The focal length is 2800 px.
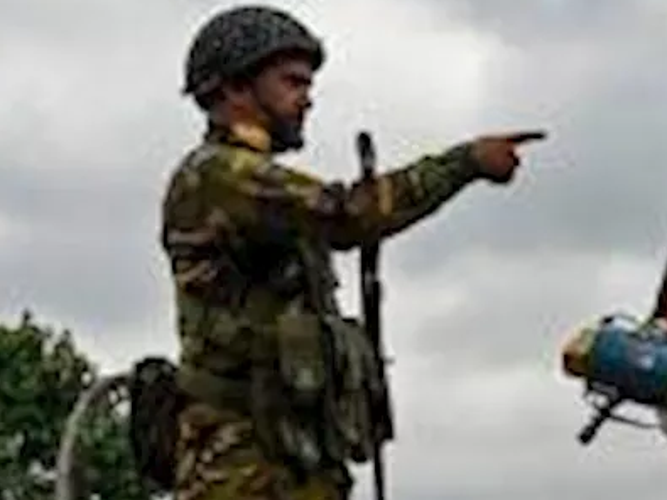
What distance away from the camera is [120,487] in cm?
4919

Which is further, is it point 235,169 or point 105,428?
point 105,428

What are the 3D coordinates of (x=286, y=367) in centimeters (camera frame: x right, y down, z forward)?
(-11, 27, 647)

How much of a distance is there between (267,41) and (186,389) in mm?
866

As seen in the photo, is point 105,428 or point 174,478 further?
point 105,428

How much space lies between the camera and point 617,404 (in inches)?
213

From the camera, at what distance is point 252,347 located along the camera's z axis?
6.60 meters

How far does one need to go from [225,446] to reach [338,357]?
1.13 ft

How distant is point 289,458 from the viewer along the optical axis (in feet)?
21.4

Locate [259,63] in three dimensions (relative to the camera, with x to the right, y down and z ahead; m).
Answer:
(-0.18, -0.45, 6.84)

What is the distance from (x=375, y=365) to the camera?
22.1 ft

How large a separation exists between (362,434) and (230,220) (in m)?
0.60

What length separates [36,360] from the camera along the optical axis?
49.8 meters

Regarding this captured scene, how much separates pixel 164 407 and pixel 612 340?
1.87 m

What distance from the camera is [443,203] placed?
248 inches

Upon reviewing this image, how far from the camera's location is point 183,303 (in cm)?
682

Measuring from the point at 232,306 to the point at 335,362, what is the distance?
0.33 m

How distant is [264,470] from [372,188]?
72 cm

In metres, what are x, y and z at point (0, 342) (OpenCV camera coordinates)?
(-5.86, 1.63, 49.69)

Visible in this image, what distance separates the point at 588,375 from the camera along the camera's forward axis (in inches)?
210

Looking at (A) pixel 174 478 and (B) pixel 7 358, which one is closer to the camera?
(A) pixel 174 478
